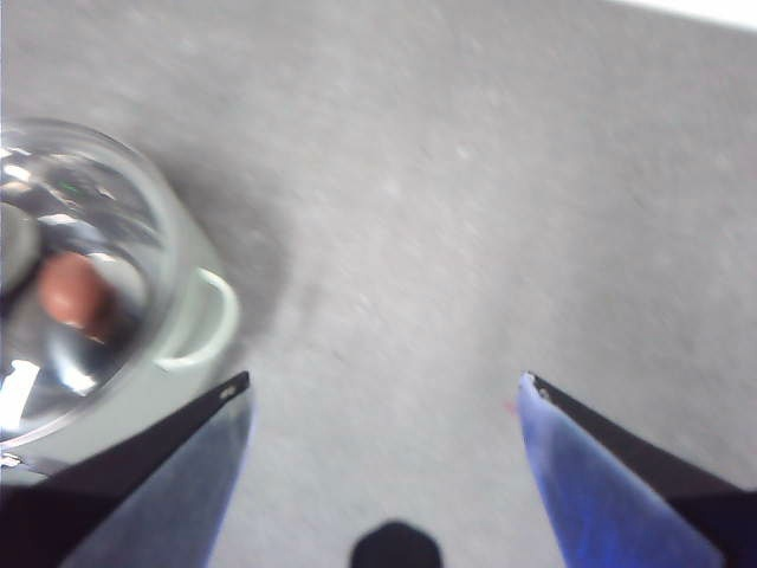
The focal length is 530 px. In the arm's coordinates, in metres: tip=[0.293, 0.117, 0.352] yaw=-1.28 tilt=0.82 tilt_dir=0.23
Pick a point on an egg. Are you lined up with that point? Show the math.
Egg: pixel (71, 291)
Where the gripper would land if lowered straight down: (357, 491)
Offset right in the image: about -0.219 m
Offset up in the image: about 0.130 m
Image right, in the arm's axes = (cos(yaw), sin(yaw)) = (cos(-1.28), sin(-1.28)) = (0.287, -0.958)
Image up, in the arm's axes = (-sin(yaw), cos(yaw)) = (0.958, 0.287)
Move = offset right * image right + offset up * image up = -0.219 * (0.287, -0.958) + 0.130 * (0.958, 0.287) = (0.062, 0.247) m
Goal = tip + move = (0.293, 0.117) + (0.062, 0.247) = (0.355, 0.364) m
Length of the move = sqrt(0.062^2 + 0.247^2) = 0.255 m
Lined up (within 0.02 m)? 0.255 >= 0.02, so no
